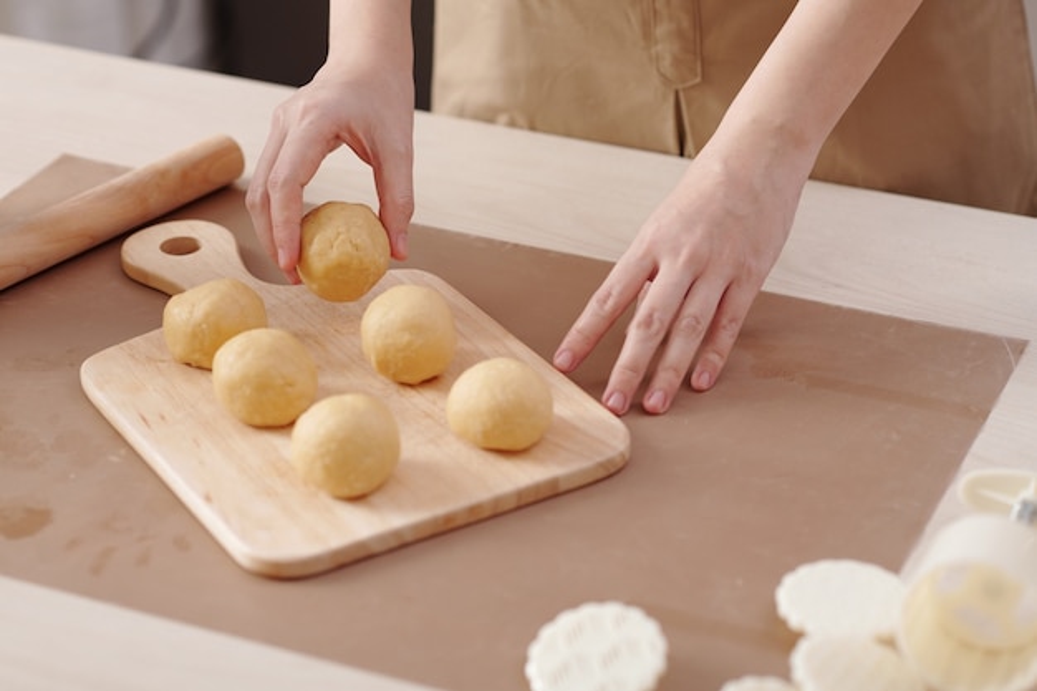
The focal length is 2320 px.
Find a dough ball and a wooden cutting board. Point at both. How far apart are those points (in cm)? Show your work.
Dough ball: pixel (347, 444), depth ~ 100.6 cm
Wooden cutting board: pixel (260, 464), depth ~ 104.5 cm
Offset in the image plane ~ 4.3 cm
Depth offset = 104.5 - 100.6 = 3.9 cm
Straight-line distance = sqrt(offset in the image plane**2 + depth offset**2) = sqrt(4.3**2 + 3.9**2) = 5.8 cm
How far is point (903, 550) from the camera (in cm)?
101.3
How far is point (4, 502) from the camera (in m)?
1.02
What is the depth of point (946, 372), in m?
1.14
